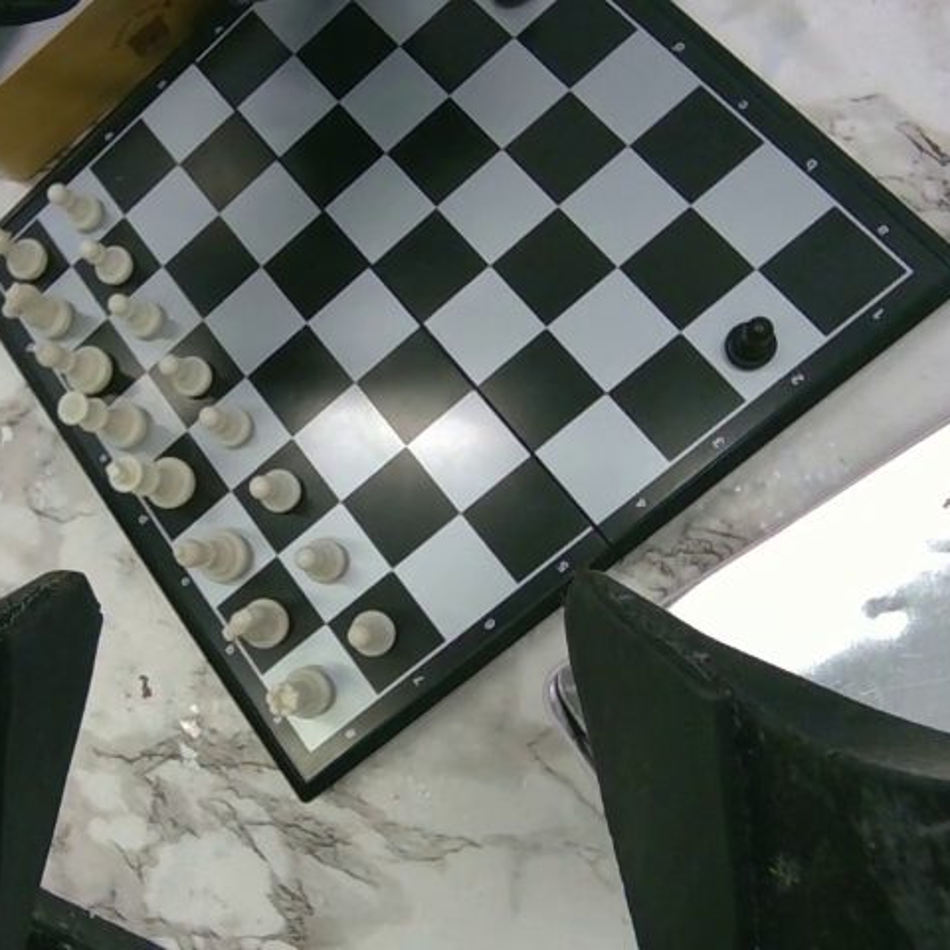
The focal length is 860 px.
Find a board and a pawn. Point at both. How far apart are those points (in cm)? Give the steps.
Board: at (466, 202), depth: about 31.8 cm
Pawn: at (274, 485), depth: about 30.9 cm
Offset in the image plane: about 12.6 cm
Depth offset = 31.8 - 30.9 = 0.9 cm
Total distance = sqrt(offset in the image plane^2 + depth offset^2) = sqrt(12.6^2 + 0.9^2) = 12.6 cm
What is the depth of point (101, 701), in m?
0.355
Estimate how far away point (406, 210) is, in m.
0.324
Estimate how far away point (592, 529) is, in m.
0.290
